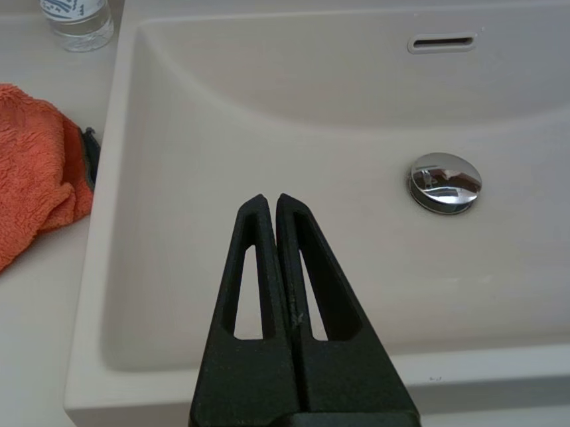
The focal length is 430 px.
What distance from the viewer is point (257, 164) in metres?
0.437

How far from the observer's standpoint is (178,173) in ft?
1.208

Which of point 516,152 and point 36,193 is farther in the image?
point 516,152

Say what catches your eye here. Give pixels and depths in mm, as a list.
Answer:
- drain plug (444, 182): 442 mm

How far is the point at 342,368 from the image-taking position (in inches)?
3.17

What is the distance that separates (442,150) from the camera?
1.593 ft

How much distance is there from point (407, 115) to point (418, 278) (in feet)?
0.651

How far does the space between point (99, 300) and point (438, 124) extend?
0.409 m

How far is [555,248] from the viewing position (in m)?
0.404

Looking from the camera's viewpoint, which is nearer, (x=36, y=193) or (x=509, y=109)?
(x=36, y=193)

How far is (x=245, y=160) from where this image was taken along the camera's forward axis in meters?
0.434

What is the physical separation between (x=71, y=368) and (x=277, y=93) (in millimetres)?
336

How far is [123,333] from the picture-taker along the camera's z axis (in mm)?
238

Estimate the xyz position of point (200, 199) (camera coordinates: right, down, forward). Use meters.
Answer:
(-0.074, -0.012, 0.374)

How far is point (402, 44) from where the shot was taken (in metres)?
0.449

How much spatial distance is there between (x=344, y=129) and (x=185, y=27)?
197 millimetres

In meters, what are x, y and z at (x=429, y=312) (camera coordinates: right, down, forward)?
(0.113, 0.079, 0.356)
